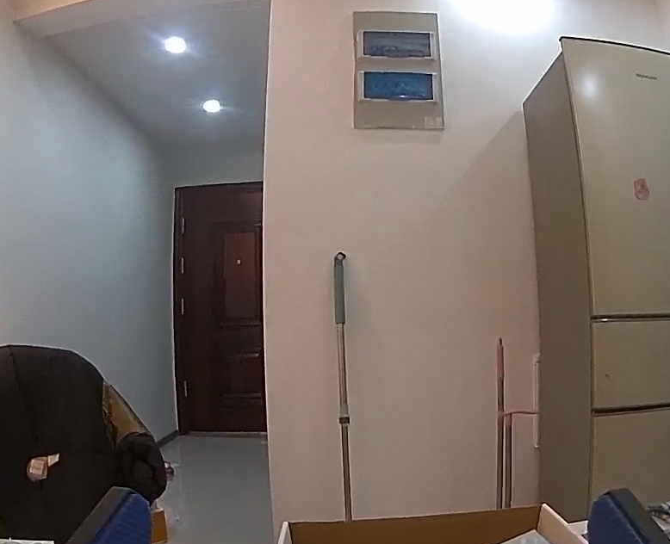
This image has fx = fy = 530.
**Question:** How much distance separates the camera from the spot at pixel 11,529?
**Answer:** About 1.15 m

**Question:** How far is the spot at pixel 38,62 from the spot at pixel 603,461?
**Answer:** About 2.98 m

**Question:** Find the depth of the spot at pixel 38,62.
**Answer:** About 2.29 m

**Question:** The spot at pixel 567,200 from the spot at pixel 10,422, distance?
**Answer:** About 1.69 m

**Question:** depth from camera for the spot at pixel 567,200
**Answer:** About 1.43 m

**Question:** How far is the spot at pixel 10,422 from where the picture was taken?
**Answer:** About 1.21 m

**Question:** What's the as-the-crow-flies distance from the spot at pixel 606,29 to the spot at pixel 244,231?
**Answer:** About 3.30 m

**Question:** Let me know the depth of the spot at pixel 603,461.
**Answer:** About 1.22 m

